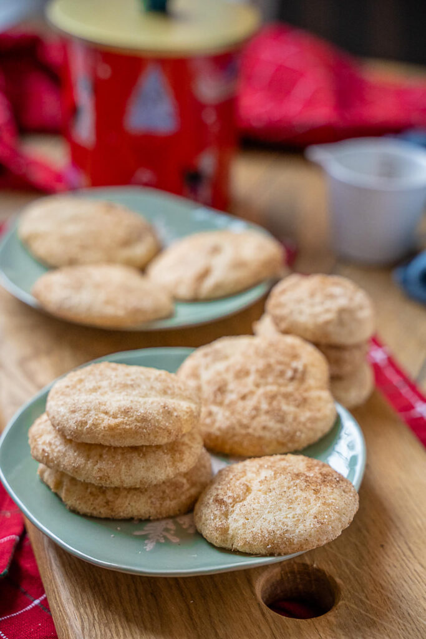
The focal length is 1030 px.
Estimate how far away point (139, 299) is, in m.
0.590
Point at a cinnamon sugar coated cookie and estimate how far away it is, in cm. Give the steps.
Location: (113, 457)
Edges: (30, 450), (194, 463)
Size in the image = sqrt((194 - 30)^2 + (463 - 450)^2) = 165 px
Real size ≈ 7.2 cm
Depth = focal length * real size / size in the image = 1030 * 7.2 / 165 = 44.9 cm
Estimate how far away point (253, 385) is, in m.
0.511
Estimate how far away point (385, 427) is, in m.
0.547
